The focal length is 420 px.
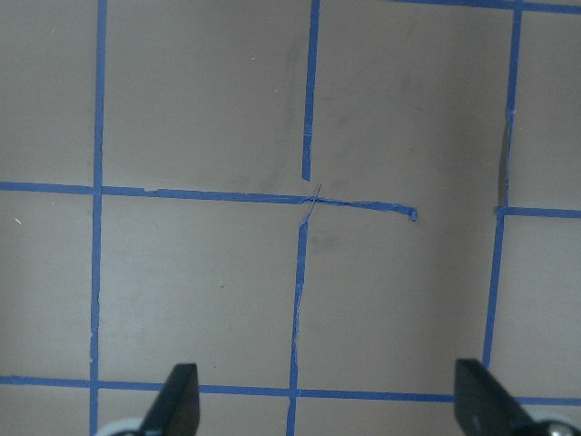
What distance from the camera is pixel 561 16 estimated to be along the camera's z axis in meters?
0.486

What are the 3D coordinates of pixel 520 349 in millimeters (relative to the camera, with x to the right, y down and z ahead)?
(282, 160, 518)

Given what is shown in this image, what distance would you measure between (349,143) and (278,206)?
0.111 metres

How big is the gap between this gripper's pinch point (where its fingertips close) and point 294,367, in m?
0.374

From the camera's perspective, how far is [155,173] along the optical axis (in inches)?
19.32

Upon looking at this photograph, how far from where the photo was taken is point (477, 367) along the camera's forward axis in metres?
0.136

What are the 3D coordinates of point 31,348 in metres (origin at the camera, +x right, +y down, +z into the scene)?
(-0.313, 0.155, 0.505)

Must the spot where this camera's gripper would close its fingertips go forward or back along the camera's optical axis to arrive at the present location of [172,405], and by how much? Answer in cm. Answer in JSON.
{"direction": "back", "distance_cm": 4.3}

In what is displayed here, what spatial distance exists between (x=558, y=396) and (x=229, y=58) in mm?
576

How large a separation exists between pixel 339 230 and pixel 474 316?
0.648 ft

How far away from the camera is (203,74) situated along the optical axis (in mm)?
483

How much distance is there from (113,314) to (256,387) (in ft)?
0.633

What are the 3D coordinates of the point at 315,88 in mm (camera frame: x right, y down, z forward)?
(28, -152, 487)

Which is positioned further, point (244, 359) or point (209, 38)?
point (244, 359)

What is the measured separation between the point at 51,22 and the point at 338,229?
0.404 metres

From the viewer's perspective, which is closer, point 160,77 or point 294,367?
point 160,77

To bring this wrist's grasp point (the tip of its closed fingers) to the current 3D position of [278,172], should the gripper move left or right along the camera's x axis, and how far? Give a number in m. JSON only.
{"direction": "left", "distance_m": 0.028}

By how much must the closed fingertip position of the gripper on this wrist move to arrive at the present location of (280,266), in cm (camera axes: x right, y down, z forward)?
(-2.5, -0.2, 34.3)

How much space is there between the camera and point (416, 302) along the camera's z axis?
1.674 feet

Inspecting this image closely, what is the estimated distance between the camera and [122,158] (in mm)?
489

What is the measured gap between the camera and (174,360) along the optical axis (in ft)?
1.672

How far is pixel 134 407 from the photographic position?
51.3 cm

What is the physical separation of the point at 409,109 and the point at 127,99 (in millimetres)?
326

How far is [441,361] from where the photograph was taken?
517mm
